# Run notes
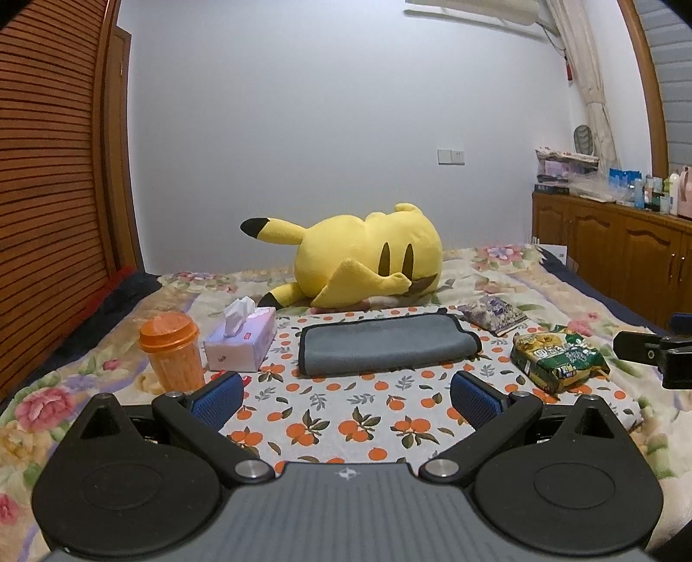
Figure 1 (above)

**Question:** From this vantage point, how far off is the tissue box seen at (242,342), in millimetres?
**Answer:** 485 millimeters

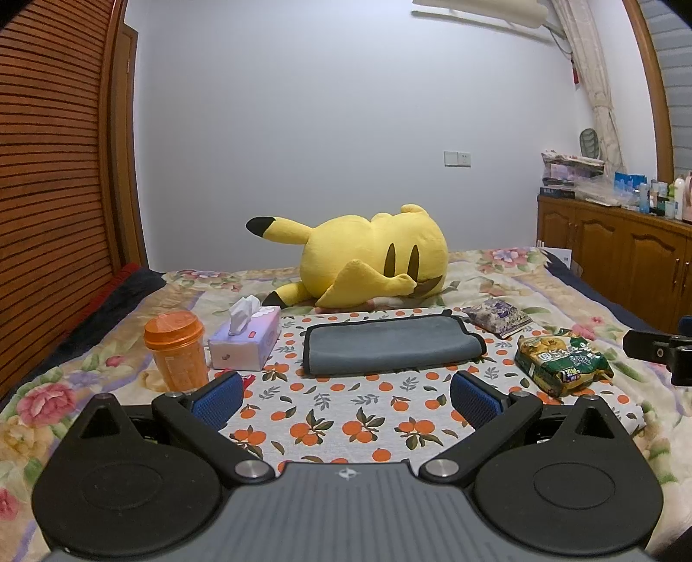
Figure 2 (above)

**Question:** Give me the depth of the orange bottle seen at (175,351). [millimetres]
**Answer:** 339 millimeters

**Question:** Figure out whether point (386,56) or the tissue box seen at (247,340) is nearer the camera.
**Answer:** the tissue box seen at (247,340)

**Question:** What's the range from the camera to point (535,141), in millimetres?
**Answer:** 1653 millimeters

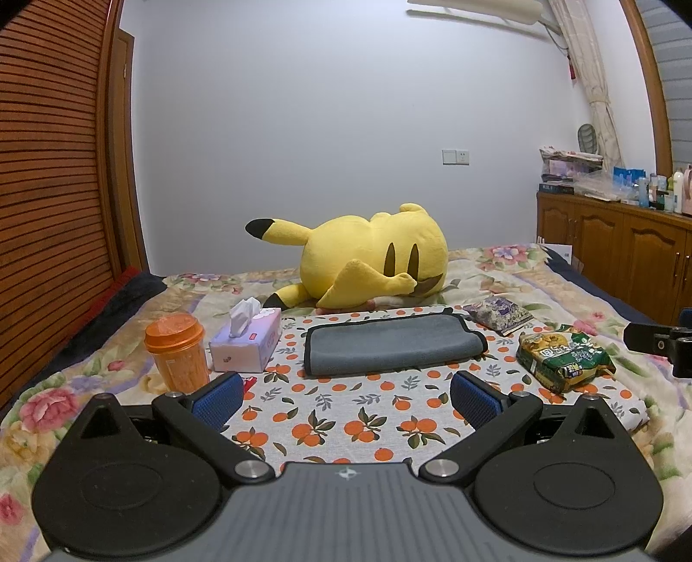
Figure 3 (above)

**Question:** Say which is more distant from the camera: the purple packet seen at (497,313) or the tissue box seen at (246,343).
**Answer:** the purple packet

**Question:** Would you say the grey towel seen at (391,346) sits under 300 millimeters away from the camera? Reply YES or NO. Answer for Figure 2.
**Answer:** NO

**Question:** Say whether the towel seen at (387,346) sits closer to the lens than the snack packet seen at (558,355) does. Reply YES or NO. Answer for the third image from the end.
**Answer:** NO

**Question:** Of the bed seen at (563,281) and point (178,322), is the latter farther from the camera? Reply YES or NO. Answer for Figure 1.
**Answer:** NO

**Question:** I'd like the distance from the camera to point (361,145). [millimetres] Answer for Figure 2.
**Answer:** 1659 millimeters

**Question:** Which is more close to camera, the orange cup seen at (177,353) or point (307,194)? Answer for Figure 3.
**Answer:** the orange cup seen at (177,353)

